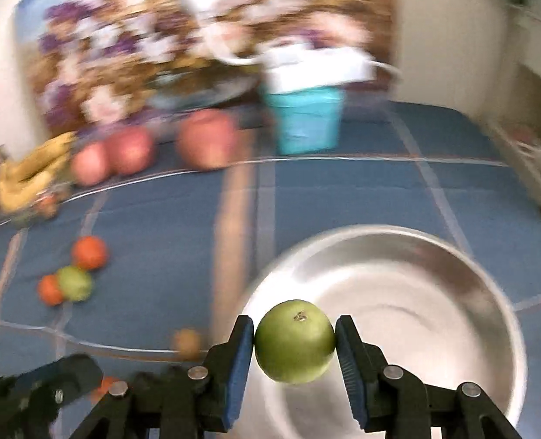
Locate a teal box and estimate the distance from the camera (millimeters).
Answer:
(306, 118), 295 millimeters

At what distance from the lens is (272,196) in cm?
28.6

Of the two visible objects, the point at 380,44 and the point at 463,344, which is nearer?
the point at 463,344

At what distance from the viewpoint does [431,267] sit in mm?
203

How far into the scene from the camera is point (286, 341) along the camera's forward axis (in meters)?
0.098

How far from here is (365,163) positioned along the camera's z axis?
0.312 metres

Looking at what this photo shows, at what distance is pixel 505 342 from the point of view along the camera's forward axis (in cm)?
13.9

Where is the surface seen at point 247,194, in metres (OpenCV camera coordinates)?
(-0.025, -0.027, 0.290)

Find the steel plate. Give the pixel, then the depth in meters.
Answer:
[446, 303], 0.190 meters

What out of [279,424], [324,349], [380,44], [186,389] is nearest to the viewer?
[186,389]

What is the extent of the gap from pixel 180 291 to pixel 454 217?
11.73 inches

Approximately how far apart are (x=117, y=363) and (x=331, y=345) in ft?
0.676

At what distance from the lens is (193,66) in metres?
0.321

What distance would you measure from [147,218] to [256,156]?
6.07 inches

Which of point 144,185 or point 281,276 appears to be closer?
point 281,276

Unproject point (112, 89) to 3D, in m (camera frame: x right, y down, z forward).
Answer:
(-0.245, -0.208, 0.328)

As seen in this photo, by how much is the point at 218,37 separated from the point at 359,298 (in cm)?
35.6

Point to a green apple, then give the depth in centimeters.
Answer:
(295, 340), 9.7 centimeters

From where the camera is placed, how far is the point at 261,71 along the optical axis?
331 mm

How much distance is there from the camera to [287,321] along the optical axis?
0.339 ft
